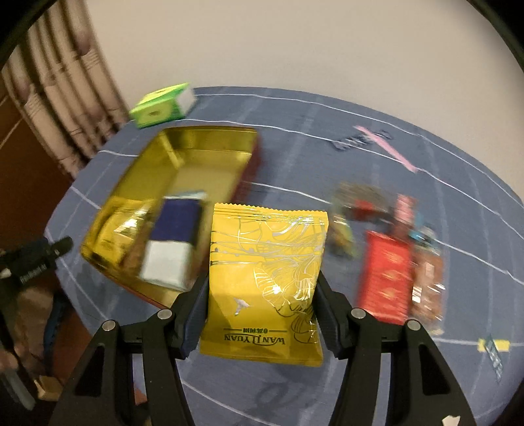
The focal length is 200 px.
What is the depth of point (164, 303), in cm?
18.6
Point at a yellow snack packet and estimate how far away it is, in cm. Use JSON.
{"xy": [265, 279], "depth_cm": 10.4}
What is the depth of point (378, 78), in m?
0.289
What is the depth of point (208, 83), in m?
0.468
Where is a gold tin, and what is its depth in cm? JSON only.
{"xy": [210, 157], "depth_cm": 29.7}
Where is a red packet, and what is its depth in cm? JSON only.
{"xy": [386, 282], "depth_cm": 16.8}
